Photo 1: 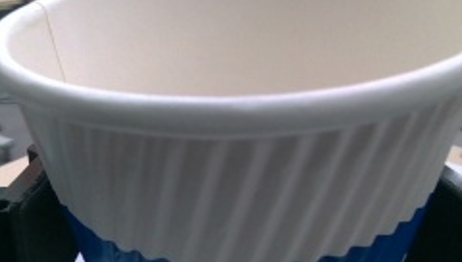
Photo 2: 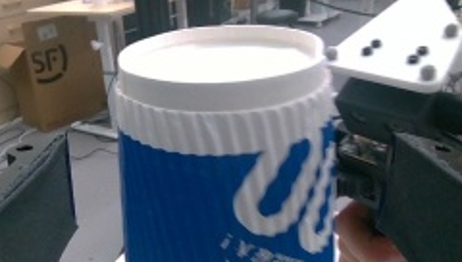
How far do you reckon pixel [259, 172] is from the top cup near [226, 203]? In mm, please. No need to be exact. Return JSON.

{"result_mm": 11}

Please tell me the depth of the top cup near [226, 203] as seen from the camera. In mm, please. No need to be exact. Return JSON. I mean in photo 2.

{"result_mm": 102}

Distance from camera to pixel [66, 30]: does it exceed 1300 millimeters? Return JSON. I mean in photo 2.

{"result": true}

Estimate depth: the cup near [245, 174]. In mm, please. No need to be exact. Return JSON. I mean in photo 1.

{"result_mm": 48}

